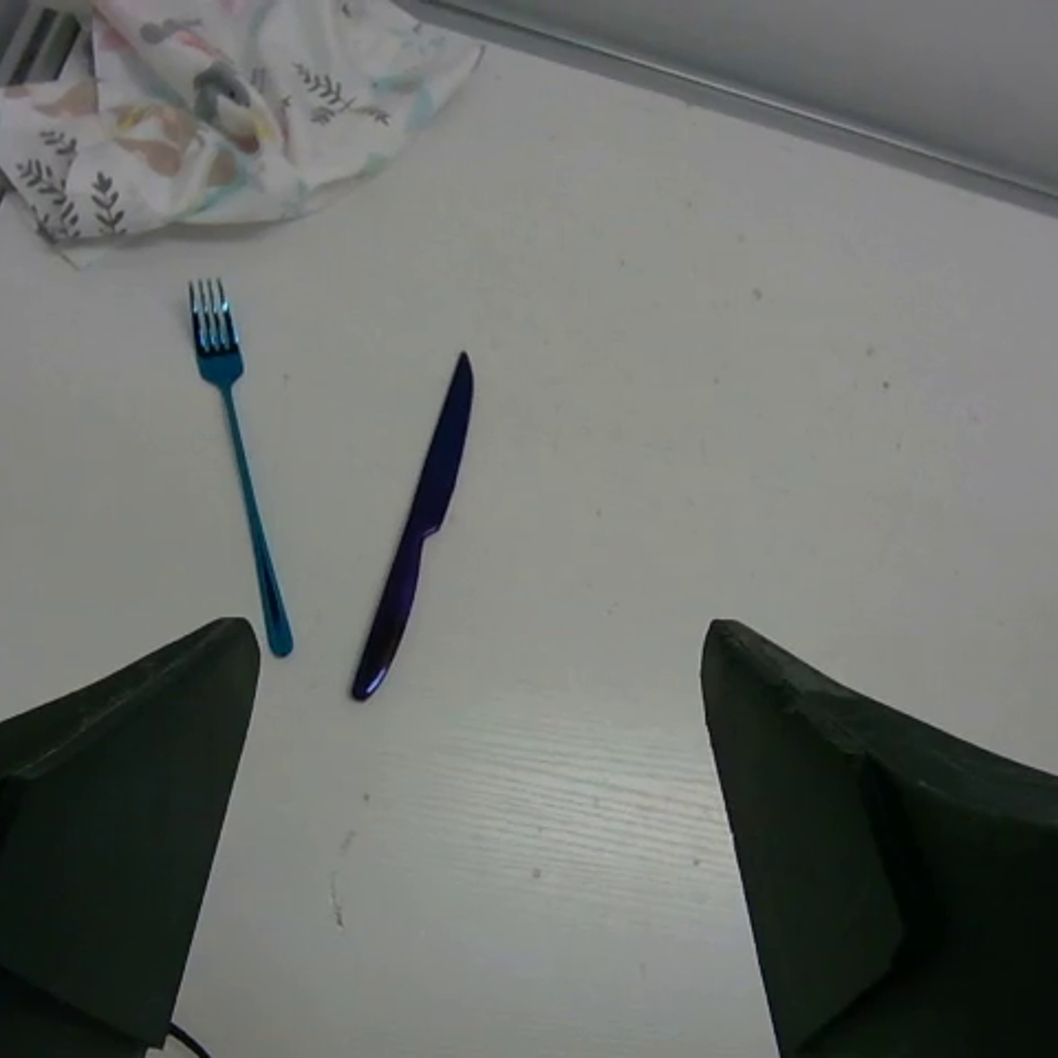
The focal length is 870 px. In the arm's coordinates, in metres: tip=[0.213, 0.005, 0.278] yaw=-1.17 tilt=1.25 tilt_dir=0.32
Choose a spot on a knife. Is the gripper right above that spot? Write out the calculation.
Knife: pixel (446, 450)
Spot straight below the gripper: (359, 782)
Offset right in the picture ~ 0.037 m
Offset up in the picture ~ 0.177 m
Picture right, in the arm's axes = (cos(yaw), sin(yaw)) = (cos(-1.17), sin(-1.17)) = (0.390, -0.921)
Picture up, in the arm's axes = (-sin(yaw), cos(yaw)) = (0.921, 0.390)
Move = offset right * picture right + offset up * picture up = 0.037 * (0.390, -0.921) + 0.177 * (0.921, 0.390) = (0.177, 0.035) m
New position = tip + move = (0.213, 0.005) + (0.177, 0.035) = (0.390, 0.040) m
Length of the move = sqrt(0.177**2 + 0.035**2) = 0.180 m
Lined up (within 0.02 m)? 0.180 >= 0.02, so no
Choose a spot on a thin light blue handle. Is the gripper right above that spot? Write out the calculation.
Thin light blue handle: pixel (274, 616)
Spot straight below the gripper: (359, 782)
Offset right in the picture ~ -0.046 m
Offset up in the picture ~ 0.078 m
Picture right, in the arm's axes = (cos(yaw), sin(yaw)) = (cos(-1.17), sin(-1.17)) = (0.390, -0.921)
Picture up, in the arm's axes = (-sin(yaw), cos(yaw)) = (0.921, 0.390)
Move = offset right * picture right + offset up * picture up = -0.046 * (0.390, -0.921) + 0.078 * (0.921, 0.390) = (0.054, 0.073) m
New position = tip + move = (0.213, 0.005) + (0.054, 0.073) = (0.267, 0.078) m
Length of the move = sqrt(0.054**2 + 0.073**2) = 0.091 m
Lined up (within 0.02 m)? 0.091 >= 0.02, so no
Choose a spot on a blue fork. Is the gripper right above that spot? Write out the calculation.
Blue fork: pixel (217, 336)
Spot straight below the gripper: (359, 782)
Offset right in the picture ~ -0.091 m
Offset up in the picture ~ 0.232 m
Picture right, in the arm's axes = (cos(yaw), sin(yaw)) = (cos(-1.17), sin(-1.17)) = (0.390, -0.921)
Picture up, in the arm's axes = (-sin(yaw), cos(yaw)) = (0.921, 0.390)
Move = offset right * picture right + offset up * picture up = -0.091 * (0.390, -0.921) + 0.232 * (0.921, 0.390) = (0.178, 0.174) m
New position = tip + move = (0.213, 0.005) + (0.178, 0.174) = (0.391, 0.179) m
Length of the move = sqrt(0.178**2 + 0.174**2) = 0.249 m
Lined up (within 0.02 m)? 0.249 >= 0.02, so no
